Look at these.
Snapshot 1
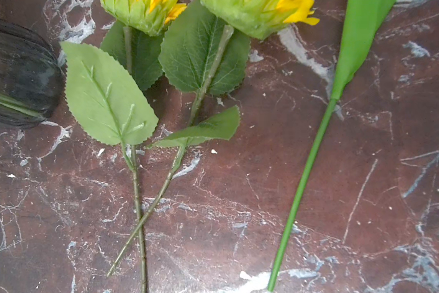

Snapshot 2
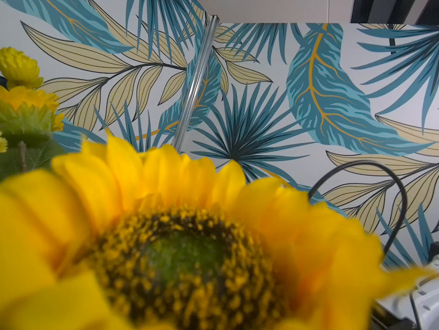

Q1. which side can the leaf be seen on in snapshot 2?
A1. Left

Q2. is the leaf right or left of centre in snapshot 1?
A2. Left

